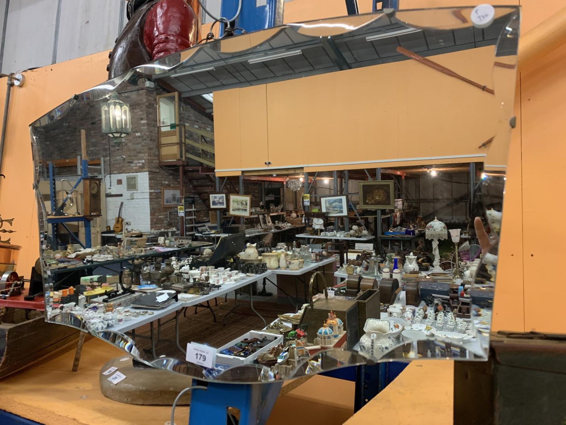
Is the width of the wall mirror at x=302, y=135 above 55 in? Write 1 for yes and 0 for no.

0

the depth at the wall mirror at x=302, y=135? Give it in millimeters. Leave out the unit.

694

